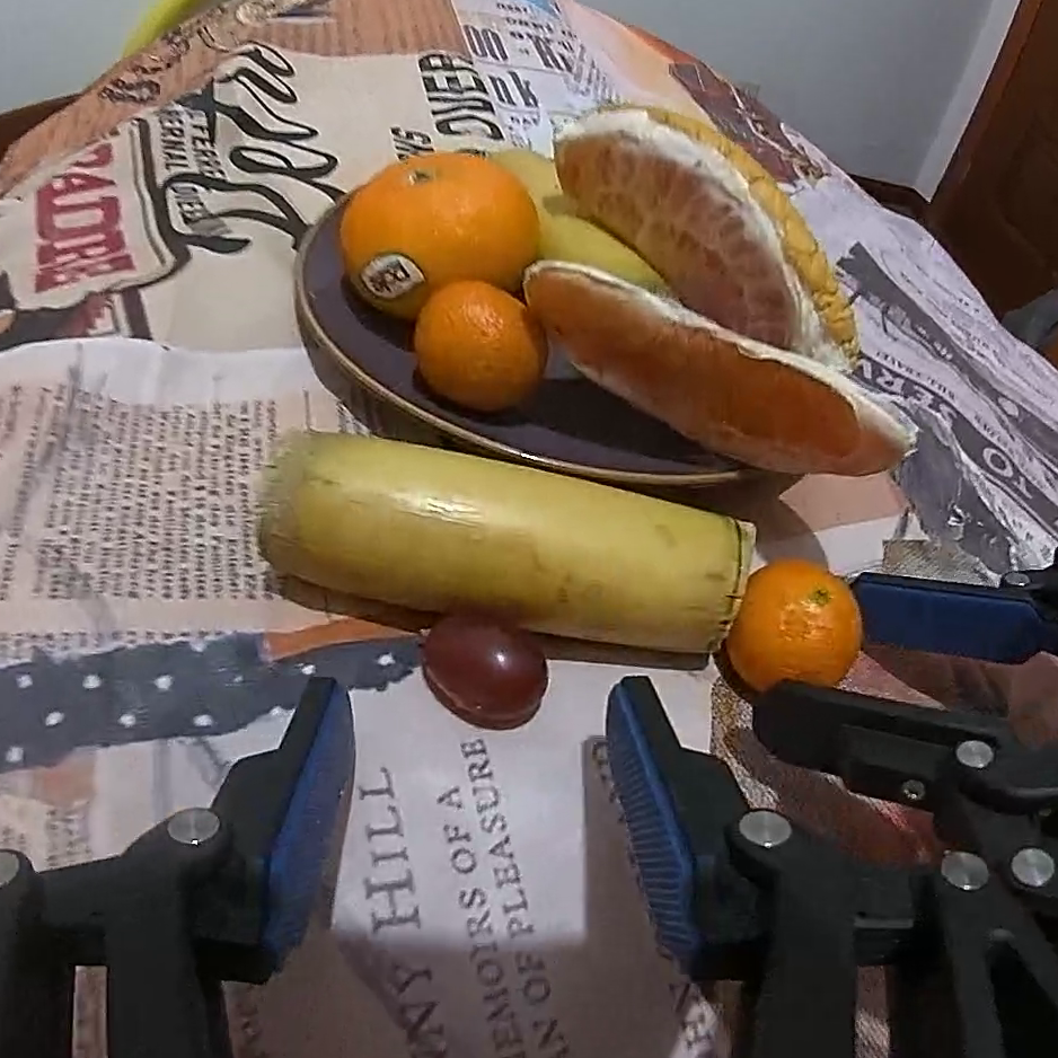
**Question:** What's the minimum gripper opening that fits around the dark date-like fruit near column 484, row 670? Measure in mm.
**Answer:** That'd be about 26 millimeters.

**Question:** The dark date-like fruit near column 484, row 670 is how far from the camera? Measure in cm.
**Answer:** 13.7 centimeters or so.

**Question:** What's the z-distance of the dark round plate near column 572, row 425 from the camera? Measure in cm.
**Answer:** The dark round plate near column 572, row 425 sits about 19.9 centimeters away.

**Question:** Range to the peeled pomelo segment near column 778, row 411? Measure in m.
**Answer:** About 0.155 meters from the camera.

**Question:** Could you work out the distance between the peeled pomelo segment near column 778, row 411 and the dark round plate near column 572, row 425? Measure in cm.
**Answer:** Close to 6.3 centimeters.

